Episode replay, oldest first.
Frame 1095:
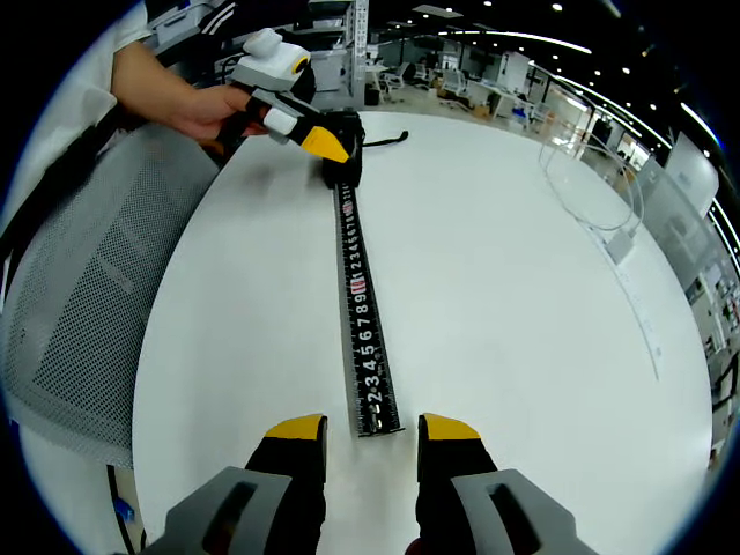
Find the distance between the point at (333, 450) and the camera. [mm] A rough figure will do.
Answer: 125 millimetres.
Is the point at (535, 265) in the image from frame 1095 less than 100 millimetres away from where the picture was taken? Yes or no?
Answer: No.
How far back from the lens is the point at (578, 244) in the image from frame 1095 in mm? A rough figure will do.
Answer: 253 millimetres.
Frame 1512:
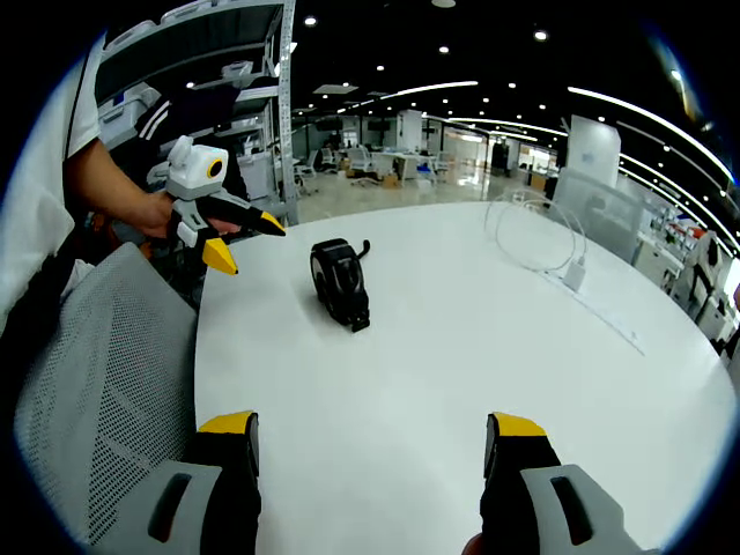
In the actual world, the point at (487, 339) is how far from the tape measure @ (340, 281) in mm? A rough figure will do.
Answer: 183 millimetres.
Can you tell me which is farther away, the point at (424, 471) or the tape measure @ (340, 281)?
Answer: The tape measure @ (340, 281).
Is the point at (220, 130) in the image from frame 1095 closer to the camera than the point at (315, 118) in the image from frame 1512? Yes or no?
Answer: Yes.
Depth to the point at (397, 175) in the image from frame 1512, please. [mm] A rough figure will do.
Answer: 4142 millimetres.
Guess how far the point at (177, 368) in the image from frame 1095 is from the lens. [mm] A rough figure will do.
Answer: 141 millimetres.
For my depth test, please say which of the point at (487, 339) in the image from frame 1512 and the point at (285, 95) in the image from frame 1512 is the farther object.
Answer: The point at (285, 95) in the image from frame 1512.
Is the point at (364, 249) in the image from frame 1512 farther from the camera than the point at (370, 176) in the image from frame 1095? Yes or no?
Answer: Yes.
